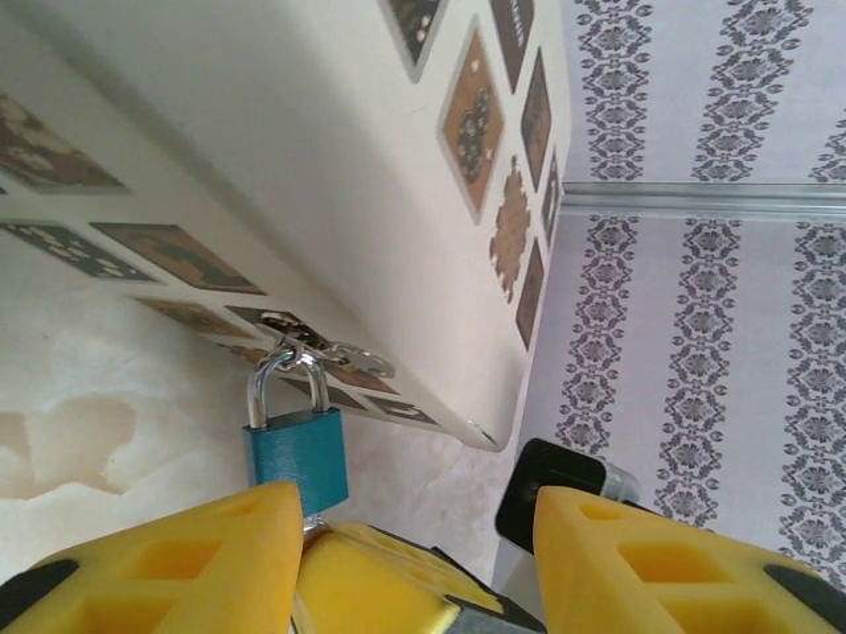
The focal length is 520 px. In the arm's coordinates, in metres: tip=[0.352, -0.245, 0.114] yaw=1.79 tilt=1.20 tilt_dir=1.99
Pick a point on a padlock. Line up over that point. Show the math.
Padlock: at (298, 456)
Going straight down, the gripper lands at: (57, 416)
Error right in the picture ≈ 0.019 m
Error up in the picture ≈ -0.007 m
Picture right, in the arm's axes = (cos(yaw), sin(yaw)) = (cos(1.79), sin(1.79)) = (-0.217, 0.976)
Picture up, in the arm's axes = (-sin(yaw), cos(yaw)) = (-0.976, -0.217)
Move = error right * picture right + error up * picture up = 0.019 * (-0.217, 0.976) + (-0.007) * (-0.976, -0.217) = (0.003, 0.020) m
Goal = tip + move = (0.352, -0.245) + (0.003, 0.020) = (0.355, -0.225) m
Distance to move = sqrt(0.003^2 + 0.020^2) = 0.02022 m
Lined up already (within 0.02 m)? 0.02022 >= 0.02, so no
